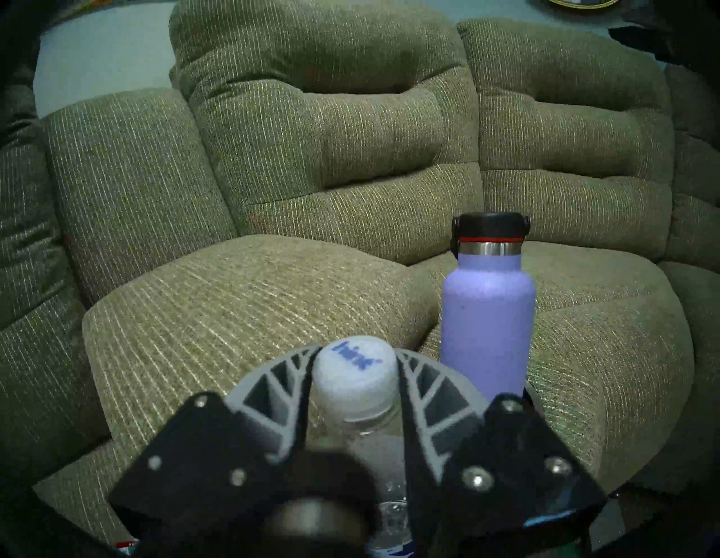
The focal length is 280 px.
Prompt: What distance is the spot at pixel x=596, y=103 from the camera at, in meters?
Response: roughly 0.632 m

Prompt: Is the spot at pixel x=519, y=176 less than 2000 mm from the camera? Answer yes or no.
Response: yes

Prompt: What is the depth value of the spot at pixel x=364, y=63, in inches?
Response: roughly 21.5 in

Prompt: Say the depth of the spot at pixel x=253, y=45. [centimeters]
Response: roughly 42.3 cm

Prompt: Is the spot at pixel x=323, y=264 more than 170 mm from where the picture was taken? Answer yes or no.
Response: yes

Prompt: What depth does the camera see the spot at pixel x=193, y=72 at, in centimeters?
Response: roughly 43.3 cm

